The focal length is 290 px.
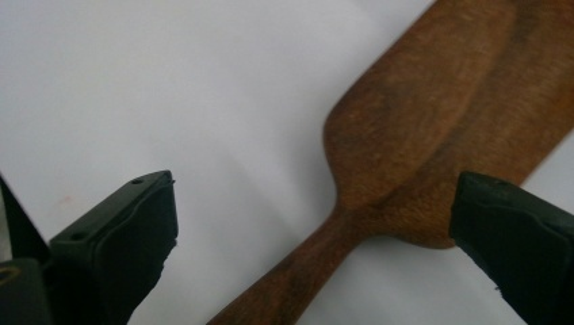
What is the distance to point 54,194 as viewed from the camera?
151 mm

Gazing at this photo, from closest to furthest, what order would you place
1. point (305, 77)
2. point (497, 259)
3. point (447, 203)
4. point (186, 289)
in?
point (497, 259)
point (447, 203)
point (186, 289)
point (305, 77)

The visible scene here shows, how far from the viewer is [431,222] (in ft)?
0.357

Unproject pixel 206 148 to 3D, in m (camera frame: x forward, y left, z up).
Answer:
(0.158, 0.043, 0.008)

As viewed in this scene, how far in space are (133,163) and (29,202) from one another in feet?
0.182

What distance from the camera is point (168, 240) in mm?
90

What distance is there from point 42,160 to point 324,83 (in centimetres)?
15.7

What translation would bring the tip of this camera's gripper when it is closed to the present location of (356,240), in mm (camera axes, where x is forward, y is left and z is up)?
(24, -24, -27)

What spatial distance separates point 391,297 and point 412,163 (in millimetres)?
67

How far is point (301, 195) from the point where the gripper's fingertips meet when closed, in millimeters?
42

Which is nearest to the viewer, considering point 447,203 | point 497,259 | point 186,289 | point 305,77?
point 497,259

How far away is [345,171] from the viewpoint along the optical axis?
0.132 m

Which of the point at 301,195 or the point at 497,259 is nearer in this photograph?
the point at 497,259

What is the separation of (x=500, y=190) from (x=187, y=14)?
0.179 meters

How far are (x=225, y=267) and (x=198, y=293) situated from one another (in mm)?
17

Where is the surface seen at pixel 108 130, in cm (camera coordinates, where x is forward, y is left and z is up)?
(15.8, 9.6, 1.8)

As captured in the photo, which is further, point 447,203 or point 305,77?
point 305,77

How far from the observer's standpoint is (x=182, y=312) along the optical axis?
0.140 metres

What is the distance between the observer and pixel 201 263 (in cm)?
14.5

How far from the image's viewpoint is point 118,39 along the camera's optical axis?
0.169 meters

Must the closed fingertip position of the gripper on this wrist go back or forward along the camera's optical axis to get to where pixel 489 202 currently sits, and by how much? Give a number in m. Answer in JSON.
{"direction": "back", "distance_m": 0.043}

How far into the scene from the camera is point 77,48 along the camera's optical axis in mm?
168

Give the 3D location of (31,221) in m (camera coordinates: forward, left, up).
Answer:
(0.150, 0.131, -0.030)

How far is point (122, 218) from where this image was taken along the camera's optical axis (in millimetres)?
68

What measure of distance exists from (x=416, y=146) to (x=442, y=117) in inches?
0.77

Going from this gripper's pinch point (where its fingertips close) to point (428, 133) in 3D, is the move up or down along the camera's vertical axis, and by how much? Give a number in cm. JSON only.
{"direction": "up", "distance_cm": 2.2}

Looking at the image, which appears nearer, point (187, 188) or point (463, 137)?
point (463, 137)
